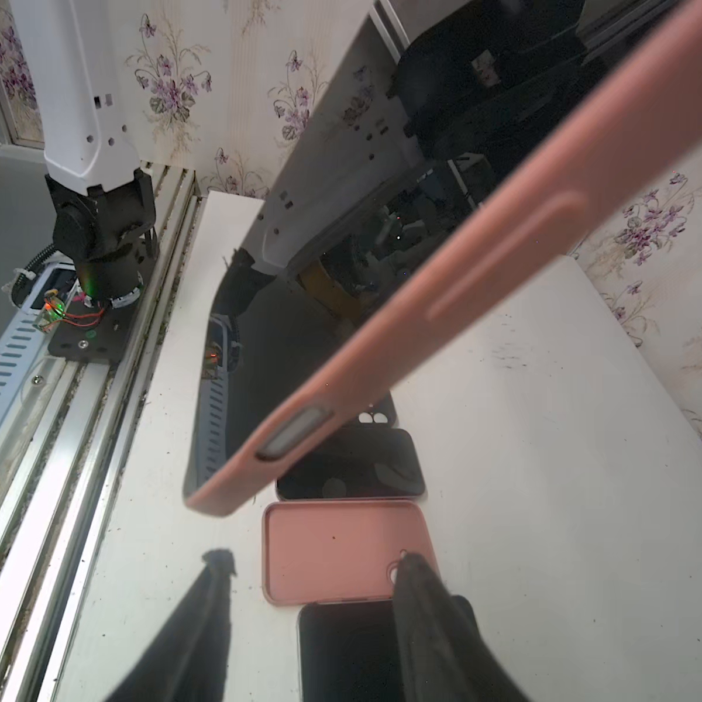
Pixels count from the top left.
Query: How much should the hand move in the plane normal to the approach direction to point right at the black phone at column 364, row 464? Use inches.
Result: 2.2 inches right, then 7.3 inches down
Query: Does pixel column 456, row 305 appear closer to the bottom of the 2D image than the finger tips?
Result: no
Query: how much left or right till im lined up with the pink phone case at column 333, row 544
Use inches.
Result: 0.8 inches right
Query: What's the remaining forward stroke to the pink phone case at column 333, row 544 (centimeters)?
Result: 17.2 centimeters
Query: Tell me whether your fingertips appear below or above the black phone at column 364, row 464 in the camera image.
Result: below
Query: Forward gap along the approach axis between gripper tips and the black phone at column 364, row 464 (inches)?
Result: 9.4 inches
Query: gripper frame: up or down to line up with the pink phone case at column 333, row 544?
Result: down
